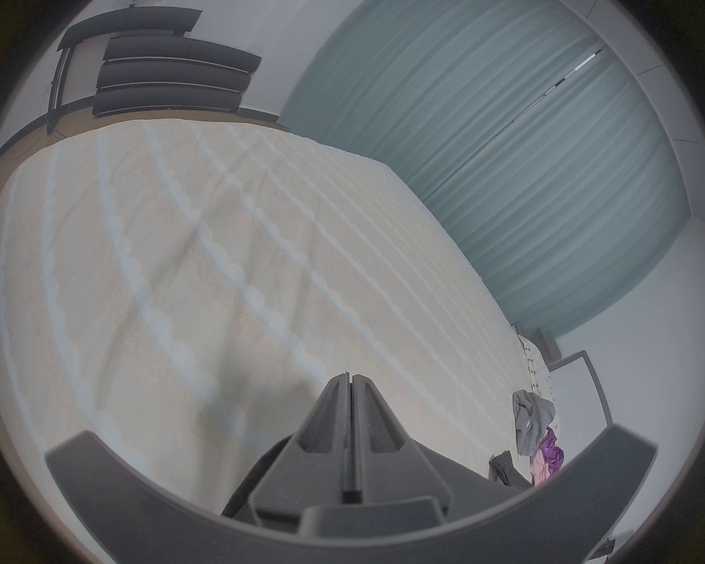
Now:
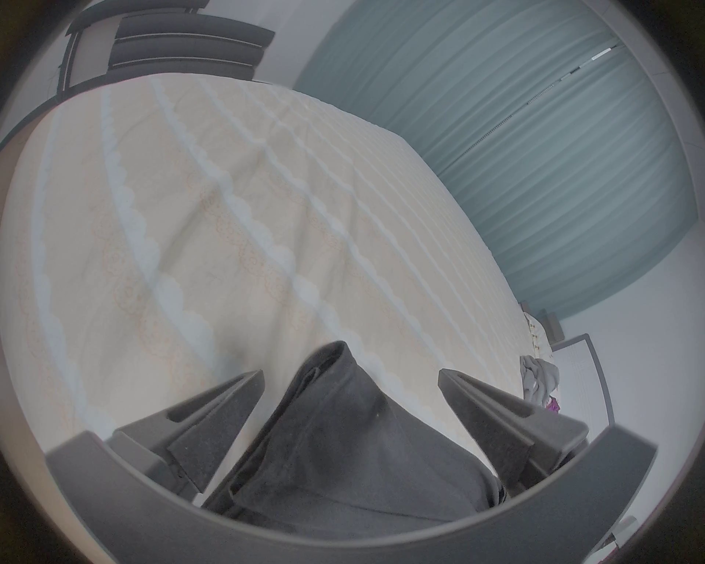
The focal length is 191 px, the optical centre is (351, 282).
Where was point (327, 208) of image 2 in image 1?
[267, 296]
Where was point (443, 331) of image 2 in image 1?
[413, 412]
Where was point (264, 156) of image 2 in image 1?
[196, 234]
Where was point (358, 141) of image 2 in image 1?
[330, 181]
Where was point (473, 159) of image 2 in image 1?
[462, 181]
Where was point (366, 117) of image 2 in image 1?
[353, 142]
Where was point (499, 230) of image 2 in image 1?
[490, 252]
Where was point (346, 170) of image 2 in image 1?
[305, 228]
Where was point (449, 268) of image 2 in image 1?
[429, 325]
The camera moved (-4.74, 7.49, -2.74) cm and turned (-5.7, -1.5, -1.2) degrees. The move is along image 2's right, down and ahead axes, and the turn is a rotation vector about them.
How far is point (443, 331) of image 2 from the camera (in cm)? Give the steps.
Same point in image 1: (413, 412)
Lens distortion: too large to triangulate
Depth by eye ≈ 24.1 cm
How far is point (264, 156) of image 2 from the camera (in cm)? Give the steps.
Same point in image 1: (196, 234)
Lens distortion: too large to triangulate
Depth by eye ≈ 17.4 cm
